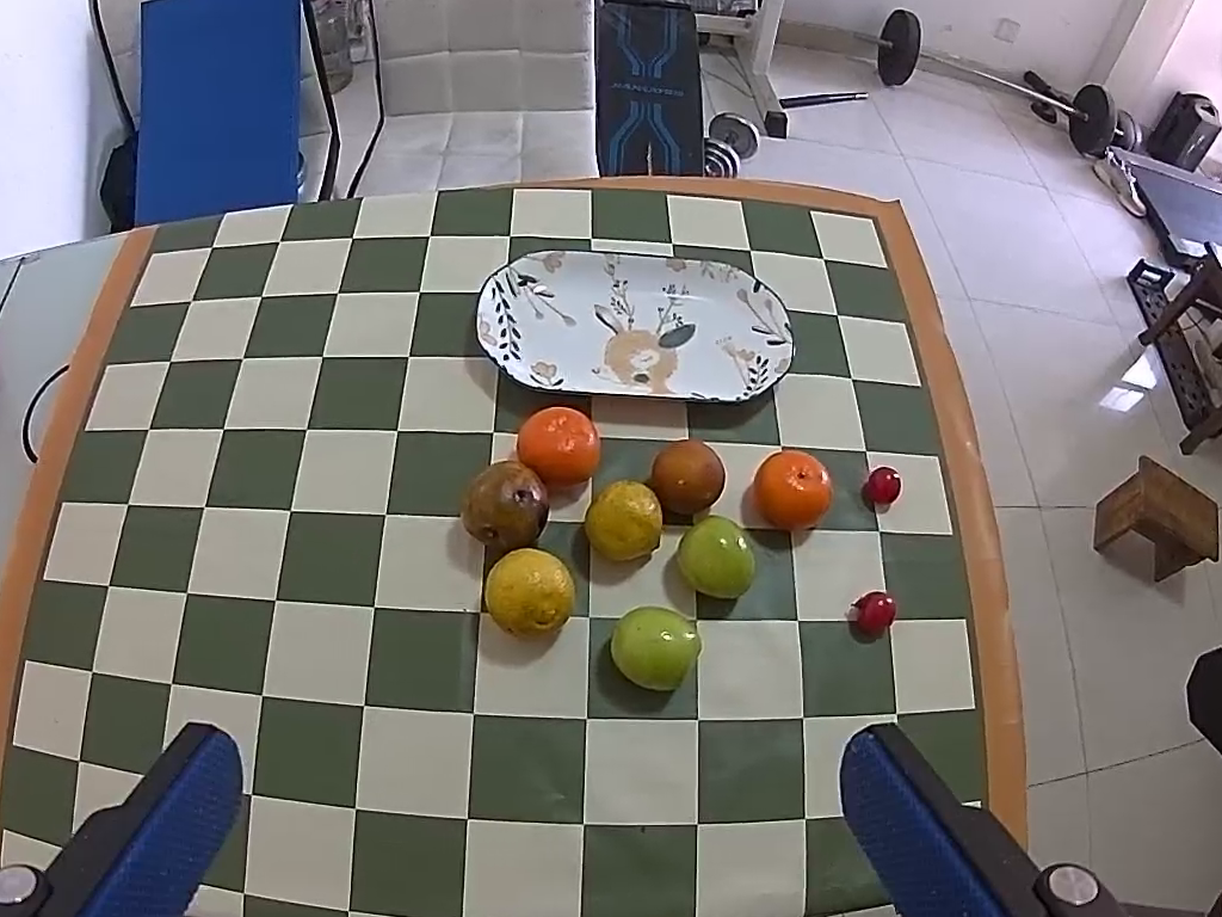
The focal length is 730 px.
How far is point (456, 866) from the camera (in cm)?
47.1
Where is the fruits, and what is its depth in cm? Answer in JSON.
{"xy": [629, 523], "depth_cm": 52.1}
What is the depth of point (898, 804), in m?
0.09
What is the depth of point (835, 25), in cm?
204.9
